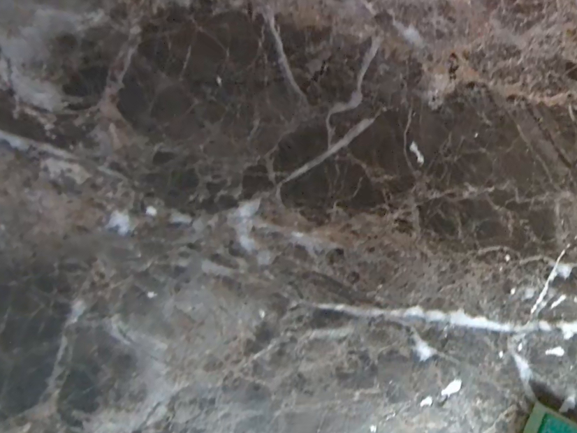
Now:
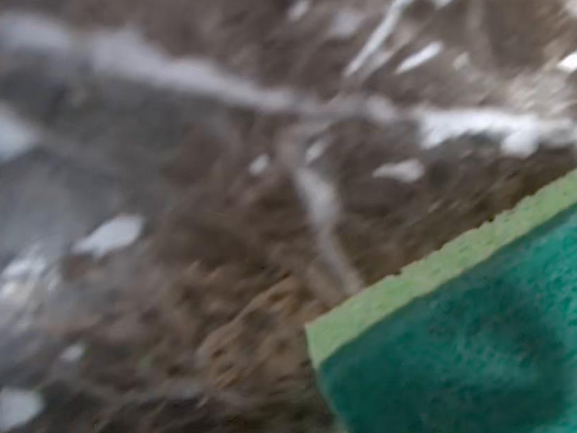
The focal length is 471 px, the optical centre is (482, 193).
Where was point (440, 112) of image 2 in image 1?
[569, 323]
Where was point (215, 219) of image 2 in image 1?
[486, 379]
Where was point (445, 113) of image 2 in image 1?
[571, 323]
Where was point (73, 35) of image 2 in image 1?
[445, 315]
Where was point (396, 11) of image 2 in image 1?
[548, 285]
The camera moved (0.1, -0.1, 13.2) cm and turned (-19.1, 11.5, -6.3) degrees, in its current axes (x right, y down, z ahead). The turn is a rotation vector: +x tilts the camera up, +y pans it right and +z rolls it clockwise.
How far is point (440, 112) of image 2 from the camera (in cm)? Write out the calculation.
Same point in image 1: (569, 323)
Lens distortion: small, but non-square pixels can throw off triangulation
Depth by eye ≈ 9.6 cm
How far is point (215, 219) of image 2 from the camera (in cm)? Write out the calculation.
Same point in image 1: (486, 379)
Lens distortion: small, but non-square pixels can throw off triangulation
Depth by eye ≈ 8.2 cm
